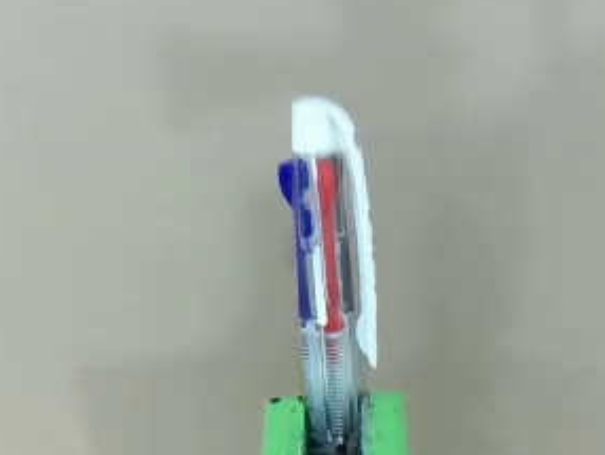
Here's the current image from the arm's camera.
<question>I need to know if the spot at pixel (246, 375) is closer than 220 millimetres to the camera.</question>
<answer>yes</answer>
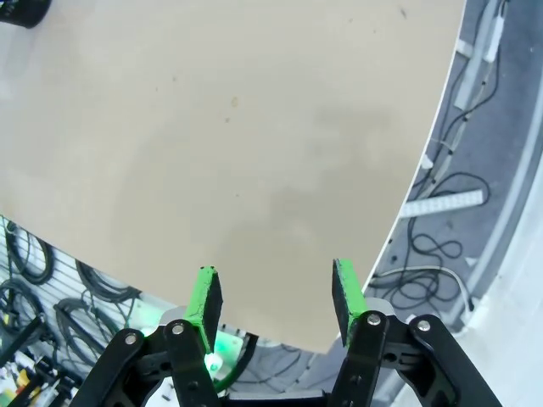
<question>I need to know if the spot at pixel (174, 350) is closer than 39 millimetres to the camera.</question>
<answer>no</answer>
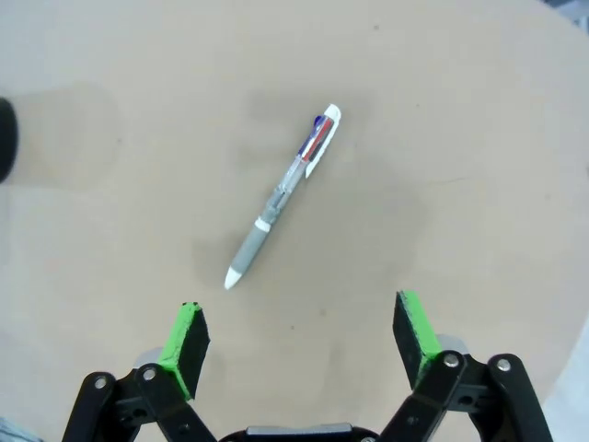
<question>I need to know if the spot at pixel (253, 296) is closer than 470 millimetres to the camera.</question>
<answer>yes</answer>
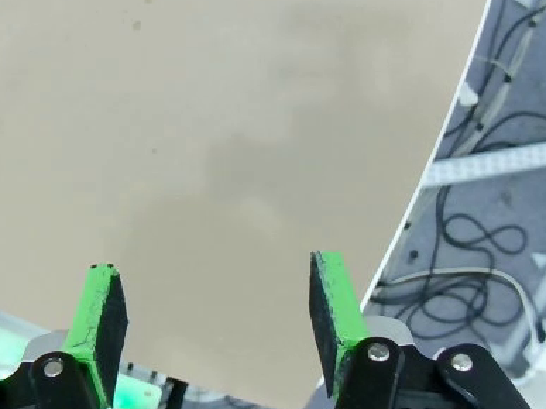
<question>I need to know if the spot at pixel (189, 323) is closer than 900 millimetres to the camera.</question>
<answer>yes</answer>
